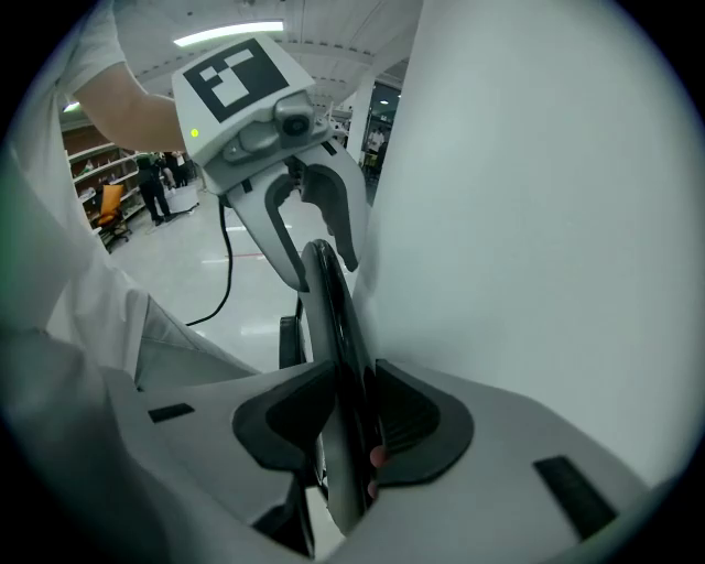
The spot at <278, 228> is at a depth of 12.2 centimeters.
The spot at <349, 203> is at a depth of 12.9 centimeters.
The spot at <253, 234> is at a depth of 11.9 centimeters.
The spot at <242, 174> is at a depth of 10.6 centimeters.
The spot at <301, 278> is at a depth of 13.1 centimeters.
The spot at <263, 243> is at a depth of 12.2 centimeters.
